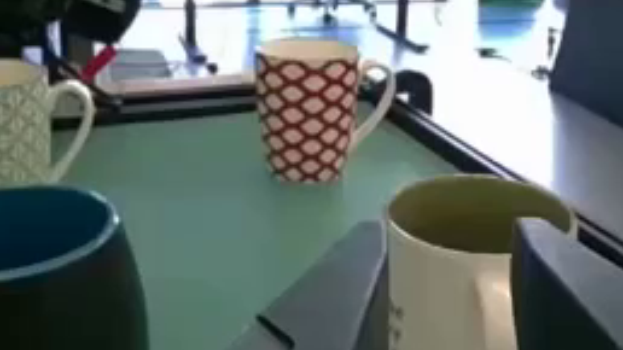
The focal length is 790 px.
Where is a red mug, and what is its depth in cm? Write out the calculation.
Location: (312, 71)
Edge pixels: (325, 39), (325, 182)
Size in pixels = 182 - 39 = 143 px
Real size ≈ 11.4 cm
Distance from the camera = focal length · real size / size in pixels = 790 · 11.4 / 143 = 63.0 cm
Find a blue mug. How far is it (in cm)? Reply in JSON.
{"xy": [1, 324], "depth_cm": 25.3}
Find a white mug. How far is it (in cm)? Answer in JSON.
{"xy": [452, 216], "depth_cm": 41.3}
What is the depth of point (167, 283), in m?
0.463
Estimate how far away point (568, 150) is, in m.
2.927
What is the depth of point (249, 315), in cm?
43.5
